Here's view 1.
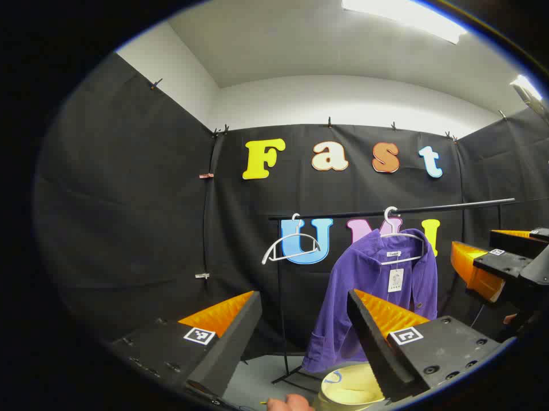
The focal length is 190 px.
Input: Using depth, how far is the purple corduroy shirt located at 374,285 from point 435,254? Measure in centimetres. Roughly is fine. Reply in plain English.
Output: approx 85 cm
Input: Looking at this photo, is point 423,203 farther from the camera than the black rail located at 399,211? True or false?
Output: true
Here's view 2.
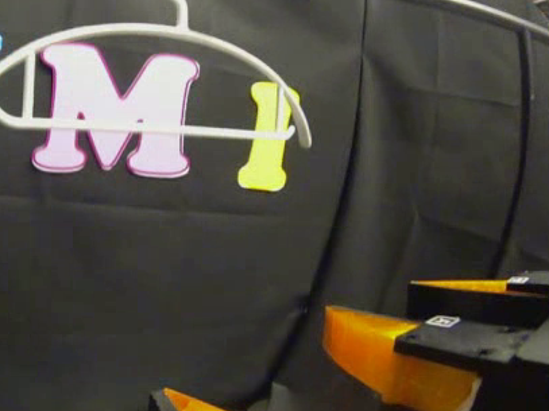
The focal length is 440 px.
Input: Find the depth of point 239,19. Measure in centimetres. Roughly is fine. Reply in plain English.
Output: About 97 cm.
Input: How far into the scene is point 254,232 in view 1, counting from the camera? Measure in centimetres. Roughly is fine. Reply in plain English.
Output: Looks like 109 cm.
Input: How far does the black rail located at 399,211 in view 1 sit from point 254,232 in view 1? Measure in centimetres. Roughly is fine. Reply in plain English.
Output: 83 cm or so.
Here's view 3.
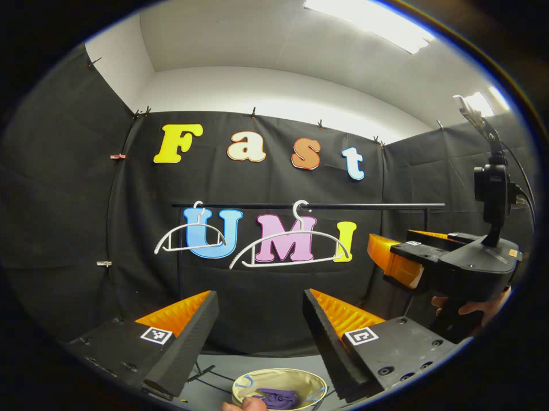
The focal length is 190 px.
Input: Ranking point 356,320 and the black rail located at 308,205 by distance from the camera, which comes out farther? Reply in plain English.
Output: The black rail located at 308,205.
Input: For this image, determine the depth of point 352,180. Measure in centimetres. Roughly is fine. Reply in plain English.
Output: Looks like 119 cm.
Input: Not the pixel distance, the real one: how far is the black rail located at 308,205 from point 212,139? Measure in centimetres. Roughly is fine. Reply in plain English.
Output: Close to 81 cm.
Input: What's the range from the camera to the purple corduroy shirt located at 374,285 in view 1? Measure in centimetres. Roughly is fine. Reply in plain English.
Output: The camera is 44 cm from the purple corduroy shirt located at 374,285 in view 1.
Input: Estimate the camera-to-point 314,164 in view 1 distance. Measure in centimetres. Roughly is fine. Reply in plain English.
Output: Approximately 106 cm.
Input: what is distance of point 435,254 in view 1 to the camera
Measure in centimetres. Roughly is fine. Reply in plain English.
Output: Its depth is about 82 cm.
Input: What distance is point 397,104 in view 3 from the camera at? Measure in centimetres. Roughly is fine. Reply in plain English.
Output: Around 157 cm.
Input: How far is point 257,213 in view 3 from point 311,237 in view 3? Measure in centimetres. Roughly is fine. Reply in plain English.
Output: Close to 36 cm.
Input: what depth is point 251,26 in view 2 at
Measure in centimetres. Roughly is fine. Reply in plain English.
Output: Around 100 cm.
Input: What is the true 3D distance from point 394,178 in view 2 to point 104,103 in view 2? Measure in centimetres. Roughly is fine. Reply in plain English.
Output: The distance is about 88 cm.
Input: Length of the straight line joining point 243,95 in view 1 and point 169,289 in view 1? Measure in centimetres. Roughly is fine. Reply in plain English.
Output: Best guess: 206 cm.
